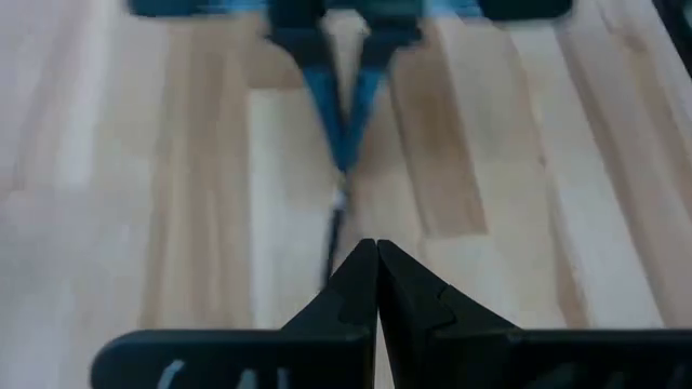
Query: What depth does the camera see pixel (561, 151) at? Tell me briefly.
Result: The estimated depth of pixel (561, 151) from the camera is 8.7 in.
Query: Which would the camera see as farther away: pixel (97, 333) or pixel (448, 133)? Tell me briefly.
Result: As for pixel (97, 333) and pixel (448, 133), the farther away is pixel (448, 133).
Query: How far is pixel (450, 202) from where the picture was taken? Tell me briefly.
Result: Pixel (450, 202) appears at a camera distance of 7.9 in.
Query: Depth to pixel (174, 227), please. Tell me briefly.
Result: The depth of pixel (174, 227) is 7.2 in.
Query: What's the z-distance of pixel (130, 164) from the camera? Tell me briefly.
Result: From the viewpoint of this photo, pixel (130, 164) is 7.5 in away.
Query: How far apart are pixel (174, 227) and pixel (170, 116) in real space, point to point? Tell me briefly.
Result: The vector from pixel (174, 227) to pixel (170, 116) has a length of 2.7 in.
Query: Measure pixel (561, 151) to pixel (450, 202), straight line. Tell me briefly.
Result: Measured point to point, pixel (561, 151) and pixel (450, 202) are 3.3 in apart.
